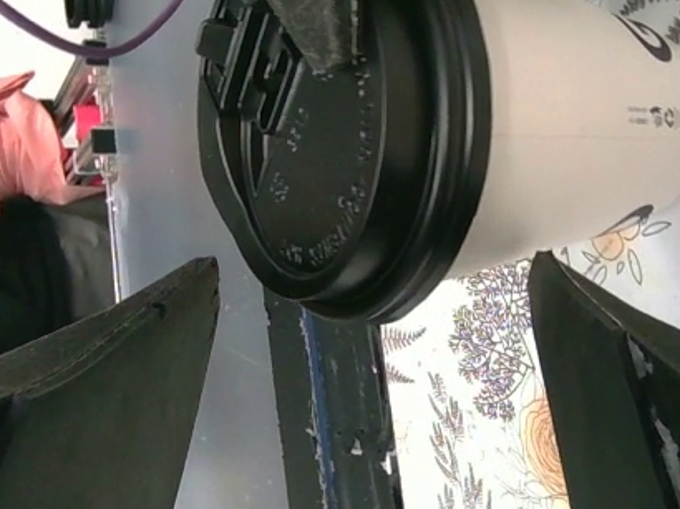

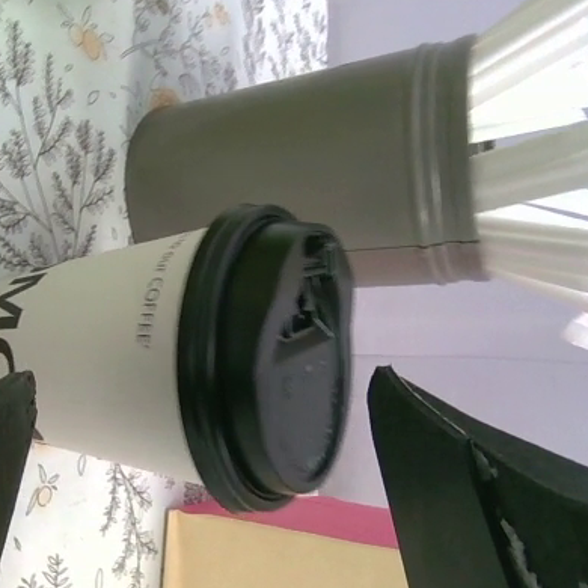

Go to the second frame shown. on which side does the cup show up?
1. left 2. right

1.

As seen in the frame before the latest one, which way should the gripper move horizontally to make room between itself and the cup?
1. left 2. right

1.

